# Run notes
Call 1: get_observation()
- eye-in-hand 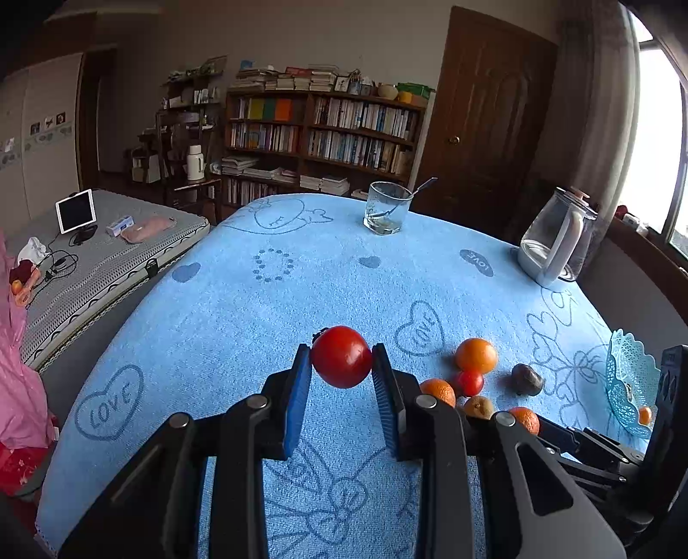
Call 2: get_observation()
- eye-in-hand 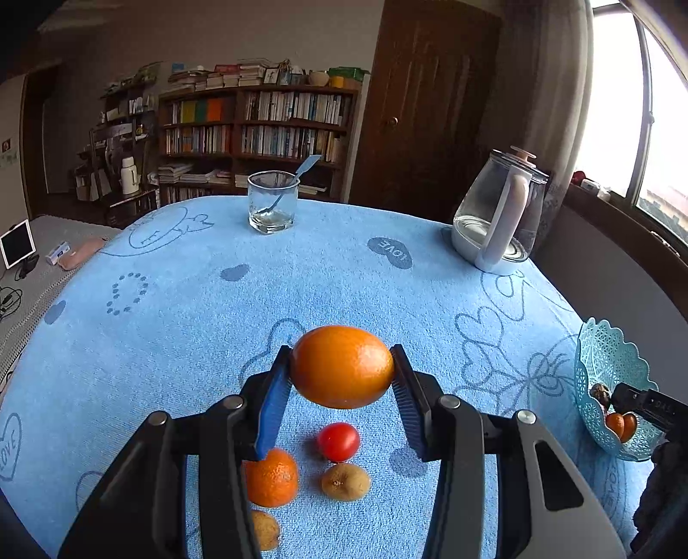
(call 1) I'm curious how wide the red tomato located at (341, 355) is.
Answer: Roughly 26 mm.
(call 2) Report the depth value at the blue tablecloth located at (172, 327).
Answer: Approximately 205 mm.
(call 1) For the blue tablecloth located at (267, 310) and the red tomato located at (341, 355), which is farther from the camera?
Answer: The blue tablecloth is more distant.
